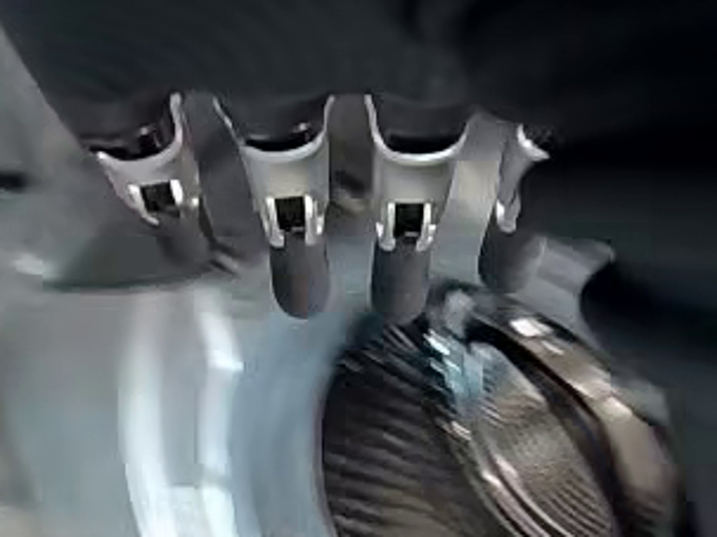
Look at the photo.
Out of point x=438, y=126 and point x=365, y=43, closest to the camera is point x=365, y=43.
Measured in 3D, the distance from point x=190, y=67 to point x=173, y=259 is 9.1 centimetres.
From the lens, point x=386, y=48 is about 7.9 centimetres away.
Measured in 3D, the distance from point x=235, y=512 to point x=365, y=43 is 44.7 centimetres.
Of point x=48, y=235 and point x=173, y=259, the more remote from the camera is point x=48, y=235.
